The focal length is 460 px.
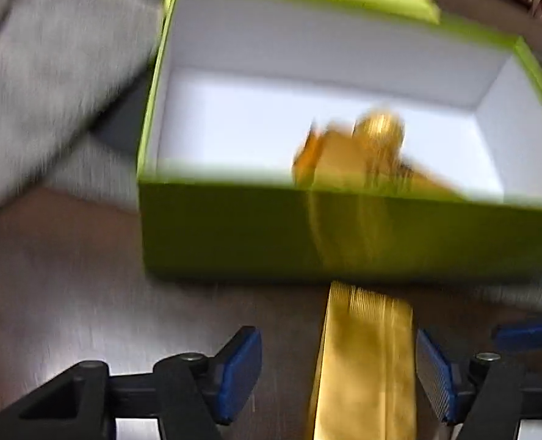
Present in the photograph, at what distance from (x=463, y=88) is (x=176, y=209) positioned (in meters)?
0.301

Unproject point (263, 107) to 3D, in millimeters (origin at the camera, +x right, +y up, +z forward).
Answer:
(-7, 88, 350)

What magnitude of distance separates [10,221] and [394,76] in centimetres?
31.8

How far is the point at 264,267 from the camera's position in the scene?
258mm

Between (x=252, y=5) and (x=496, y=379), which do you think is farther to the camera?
(x=252, y=5)

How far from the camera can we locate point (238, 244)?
235mm

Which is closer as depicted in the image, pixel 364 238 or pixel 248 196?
pixel 248 196

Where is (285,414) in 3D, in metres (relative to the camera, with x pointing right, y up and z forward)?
(0.005, -0.104, 0.228)

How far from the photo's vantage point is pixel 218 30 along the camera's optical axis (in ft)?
1.055

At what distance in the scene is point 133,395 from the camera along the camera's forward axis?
0.094 metres

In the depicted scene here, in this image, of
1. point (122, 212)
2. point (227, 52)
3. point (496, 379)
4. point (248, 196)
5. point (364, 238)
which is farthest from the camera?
point (227, 52)

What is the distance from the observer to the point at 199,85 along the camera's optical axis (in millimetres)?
351

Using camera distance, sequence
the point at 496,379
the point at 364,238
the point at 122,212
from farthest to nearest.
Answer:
the point at 122,212, the point at 364,238, the point at 496,379

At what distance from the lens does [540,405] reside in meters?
0.078

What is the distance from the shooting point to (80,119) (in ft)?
0.973

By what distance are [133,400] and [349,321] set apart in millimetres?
178

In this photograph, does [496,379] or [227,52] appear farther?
[227,52]

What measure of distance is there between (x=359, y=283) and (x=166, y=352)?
0.127 m

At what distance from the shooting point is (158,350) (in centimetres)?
23.5

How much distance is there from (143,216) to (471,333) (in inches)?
8.58

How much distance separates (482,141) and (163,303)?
1.032 feet

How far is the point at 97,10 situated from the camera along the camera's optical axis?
373 millimetres

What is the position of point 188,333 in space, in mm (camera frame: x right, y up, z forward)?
(-46, -62, 244)
